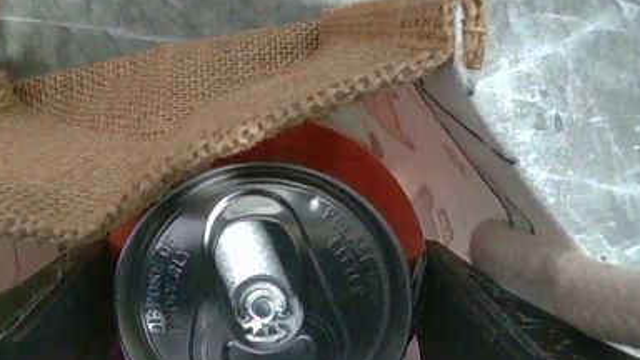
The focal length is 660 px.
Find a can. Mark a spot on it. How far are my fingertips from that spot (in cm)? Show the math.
Where the fingertips would meet: at (283, 255), depth ≈ 14.9 cm
Can: at (264, 289), depth ≈ 11.5 cm
Ahead = object depth - fingertip depth = 11.5 - 14.9 = -3.4 cm
Right of the fingertips ≈ -0.4 cm
Down from the fingertips ≈ 0.2 cm
Straight-line distance = √(ahead² + right² + down²) = √((-3.4)² + (-0.4)² + 0.2²) = 3.4 cm
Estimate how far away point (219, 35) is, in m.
0.235
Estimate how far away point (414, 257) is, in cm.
12.5
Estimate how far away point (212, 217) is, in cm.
11.5
